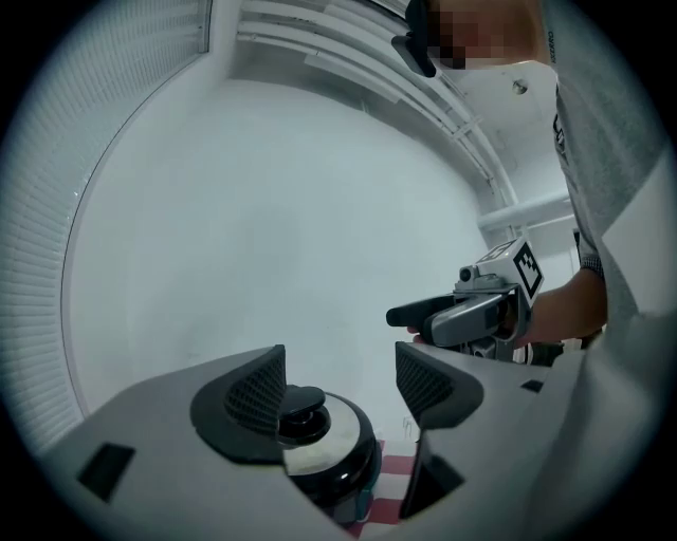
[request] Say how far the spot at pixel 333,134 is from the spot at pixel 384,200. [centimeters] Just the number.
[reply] 49.4
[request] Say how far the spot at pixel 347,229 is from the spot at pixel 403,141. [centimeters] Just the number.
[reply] 106.4
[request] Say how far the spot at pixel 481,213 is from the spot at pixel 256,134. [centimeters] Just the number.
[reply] 251.7
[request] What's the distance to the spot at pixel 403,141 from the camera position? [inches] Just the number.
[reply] 41.9
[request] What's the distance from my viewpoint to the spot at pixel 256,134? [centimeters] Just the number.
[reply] 57.6
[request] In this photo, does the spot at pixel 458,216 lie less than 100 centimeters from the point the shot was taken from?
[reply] No.
